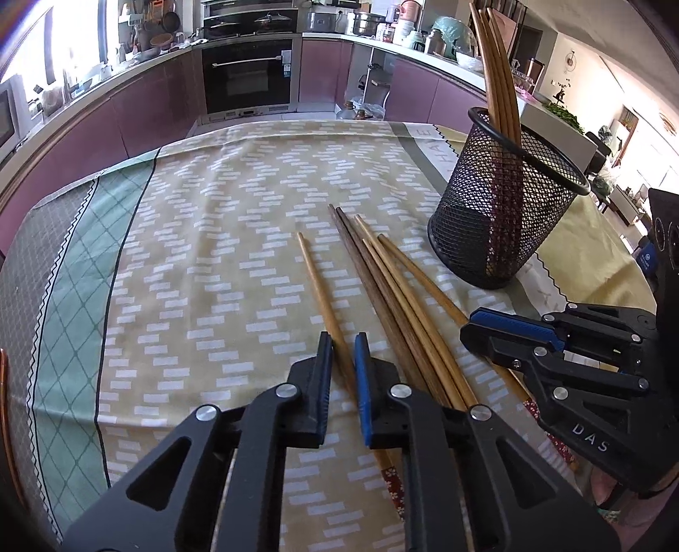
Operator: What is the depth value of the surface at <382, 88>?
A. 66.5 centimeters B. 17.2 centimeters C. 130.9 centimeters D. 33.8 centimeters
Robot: C
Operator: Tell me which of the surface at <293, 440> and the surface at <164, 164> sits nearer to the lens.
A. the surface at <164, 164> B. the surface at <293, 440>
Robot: B
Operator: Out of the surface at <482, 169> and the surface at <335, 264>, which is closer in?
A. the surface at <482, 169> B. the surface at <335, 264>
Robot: A
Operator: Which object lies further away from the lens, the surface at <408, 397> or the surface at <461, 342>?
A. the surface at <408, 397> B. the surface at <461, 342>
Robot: B
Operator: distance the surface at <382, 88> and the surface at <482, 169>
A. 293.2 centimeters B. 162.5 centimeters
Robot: B
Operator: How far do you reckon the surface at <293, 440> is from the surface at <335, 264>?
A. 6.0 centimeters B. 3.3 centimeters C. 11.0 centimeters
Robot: C
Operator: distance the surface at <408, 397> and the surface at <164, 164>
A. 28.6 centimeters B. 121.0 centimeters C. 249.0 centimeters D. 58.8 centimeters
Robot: A
